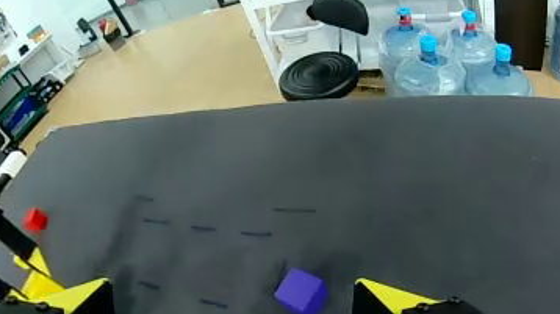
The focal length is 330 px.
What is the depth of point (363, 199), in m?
0.32
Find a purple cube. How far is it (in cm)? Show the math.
Location: (301, 291)
Opposite edges: (291, 311), (312, 275)
Size in pixels = √((312 - 291)² + (311 - 275)²) = 42 px
Actual size ≈ 3.3 cm
Depth = focal length × actual size / size in pixels = 330 × 3.3 / 42 = 25.9 cm
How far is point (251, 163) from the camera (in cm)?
41.7
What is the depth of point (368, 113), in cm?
39.5
